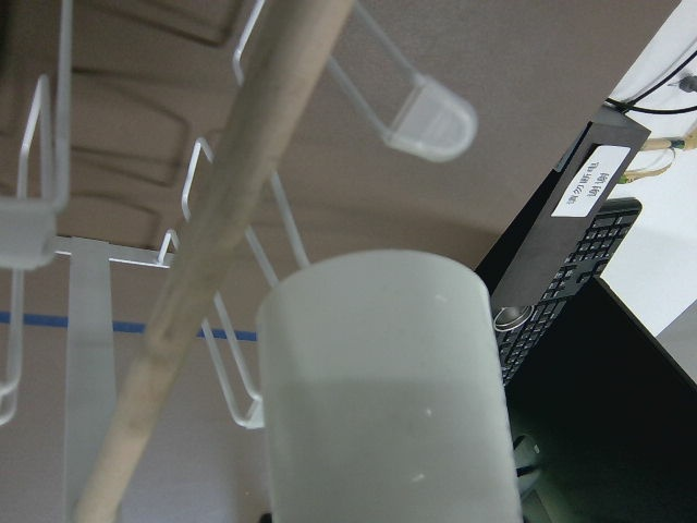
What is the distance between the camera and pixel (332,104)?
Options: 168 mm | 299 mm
299 mm
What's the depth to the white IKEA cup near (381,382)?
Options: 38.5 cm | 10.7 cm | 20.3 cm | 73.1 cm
10.7 cm
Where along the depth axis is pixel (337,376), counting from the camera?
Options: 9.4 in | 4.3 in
4.3 in
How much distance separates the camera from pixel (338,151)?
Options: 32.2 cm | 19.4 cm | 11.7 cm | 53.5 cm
32.2 cm
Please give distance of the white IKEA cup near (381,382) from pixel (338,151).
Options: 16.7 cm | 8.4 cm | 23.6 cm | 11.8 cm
23.6 cm
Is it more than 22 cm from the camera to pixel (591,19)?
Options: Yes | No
Yes
